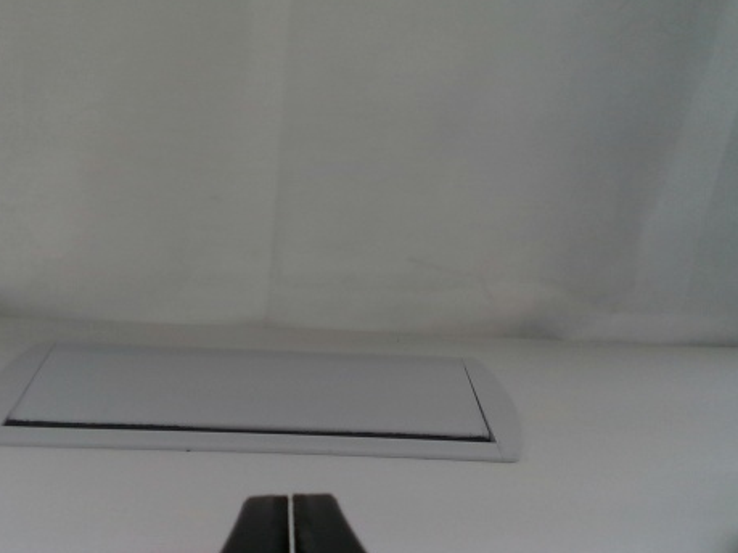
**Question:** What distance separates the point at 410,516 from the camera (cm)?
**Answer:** 38.8 cm.

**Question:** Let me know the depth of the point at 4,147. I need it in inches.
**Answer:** 19.6 in.

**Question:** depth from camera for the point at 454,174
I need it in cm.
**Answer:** 53.0 cm.

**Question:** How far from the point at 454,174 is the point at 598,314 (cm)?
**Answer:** 17.5 cm.

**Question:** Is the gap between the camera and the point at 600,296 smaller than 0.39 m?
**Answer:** No.

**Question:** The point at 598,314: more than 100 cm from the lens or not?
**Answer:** No.

